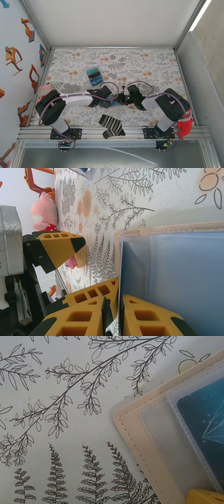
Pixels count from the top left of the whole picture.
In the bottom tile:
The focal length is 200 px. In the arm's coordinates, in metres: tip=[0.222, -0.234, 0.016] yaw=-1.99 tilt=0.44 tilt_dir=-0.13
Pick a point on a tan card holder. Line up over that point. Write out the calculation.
Tan card holder: at (152, 457)
Where the gripper would land: (91, 492)
Error right in the image ≈ 0.031 m
Error up in the image ≈ 0.019 m
Image right, in the arm's axes = (cos(yaw), sin(yaw)) = (cos(-1.99), sin(-1.99)) = (-0.407, -0.913)
Image up, in the arm's axes = (-sin(yaw), cos(yaw)) = (0.913, -0.407)
Move = error right × image right + error up × image up = 0.031 × (-0.407, -0.913) + 0.019 × (0.913, -0.407) = (0.005, -0.036) m
Target = tip + move = (0.222, -0.234) + (0.005, -0.036) = (0.227, -0.270) m
Distance to move = √(0.005² + (-0.036)²) = 0.036 m
Lined up before the move (within 0.02 m)? 0.036 ≥ 0.02, so no
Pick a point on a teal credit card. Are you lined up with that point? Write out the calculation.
Teal credit card: at (218, 426)
Where the gripper would land: (91, 492)
Error right in the image ≈ 0.057 m
Error up in the image ≈ 0.033 m
Image right, in the arm's axes = (cos(yaw), sin(yaw)) = (cos(-1.99), sin(-1.99)) = (-0.407, -0.913)
Image up, in the arm's axes = (-sin(yaw), cos(yaw)) = (0.913, -0.407)
Move = error right × image right + error up × image up = 0.057 × (-0.407, -0.913) + 0.033 × (0.913, -0.407) = (0.007, -0.065) m
Target = tip + move = (0.222, -0.234) + (0.007, -0.065) = (0.229, -0.299) m
Distance to move = √(0.007² + (-0.065)²) = 0.065 m
Lined up (within 0.02 m)? 0.065 ≥ 0.02, so no
